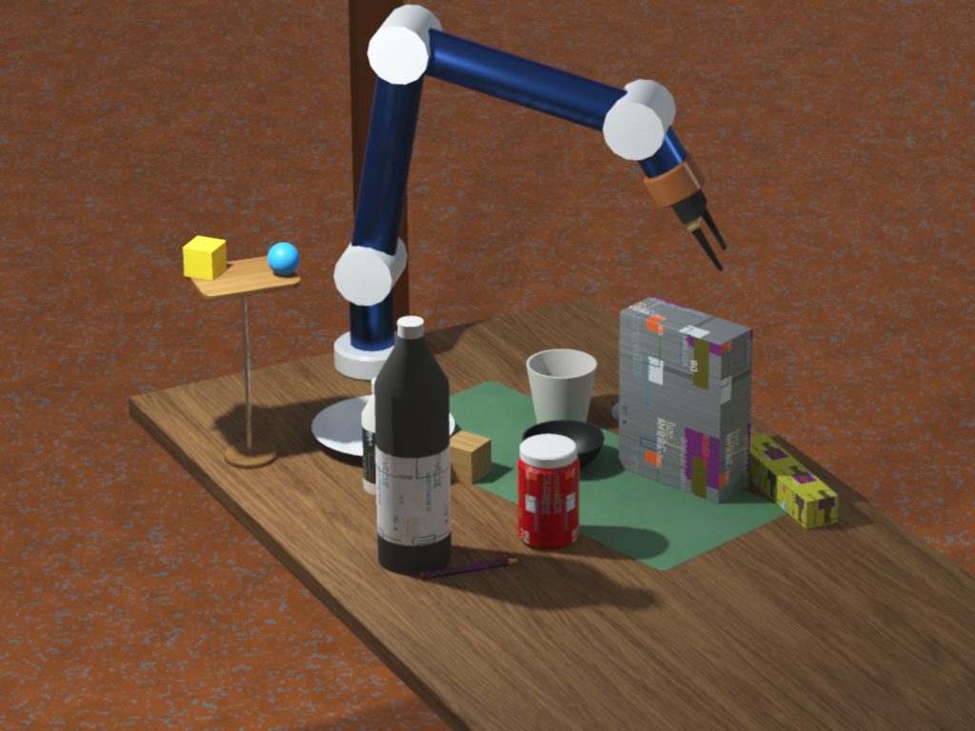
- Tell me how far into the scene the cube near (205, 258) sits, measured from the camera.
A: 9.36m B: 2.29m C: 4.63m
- C
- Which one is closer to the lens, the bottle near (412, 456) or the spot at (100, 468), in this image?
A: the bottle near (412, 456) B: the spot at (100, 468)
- A
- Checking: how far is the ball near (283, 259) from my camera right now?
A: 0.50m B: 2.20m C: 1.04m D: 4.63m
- D
